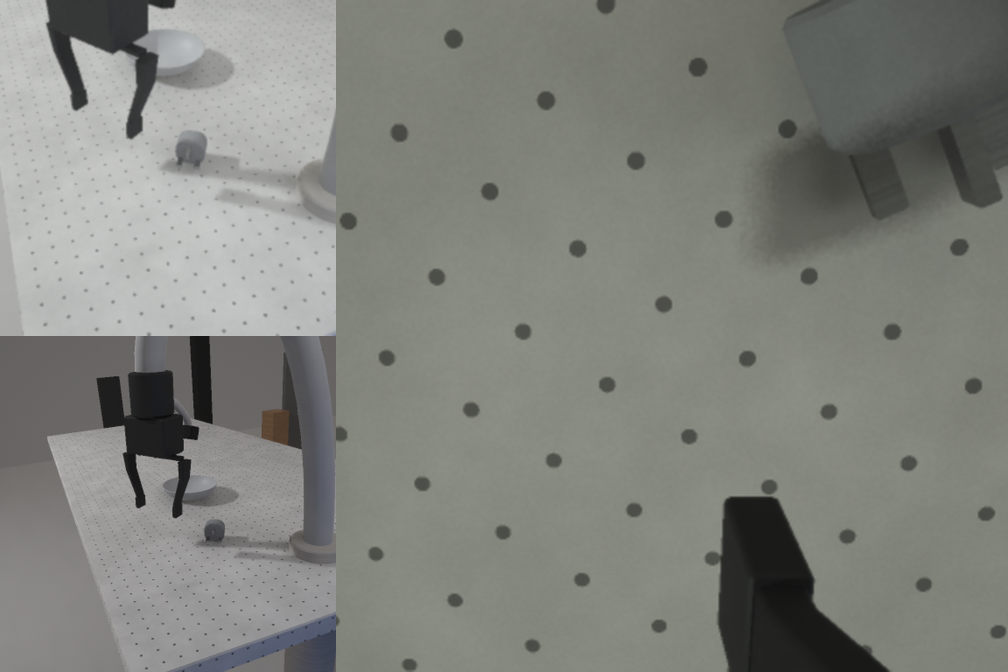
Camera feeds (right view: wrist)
Determine the additional camera distance of point <557, 452> over point <399, 6>.
Answer:
by 2.7 cm
Is point <792, 336> nearer the camera than the charger seen at <921, 85>, or is it the reverse?
Answer:
The charger seen at <921, 85> is in front.
Between point <477, 424> and point <822, 58>, which is nearer the lens?
Answer:
That's point <822, 58>.
From where this photo was taken, how far away is point <443, 80>?
Answer:
17.5 cm or so.
Compute the depth of point <744, 199> in camera coordinates.
Answer:
I'd estimate 18.4 cm.
What distance is there between point <822, 58> and the charger seen at <921, 85>?
Answer:
~1.6 cm
Measure how far point <557, 452> and point <399, 6> are from each other.
Answer:
I'd say 9.5 cm.
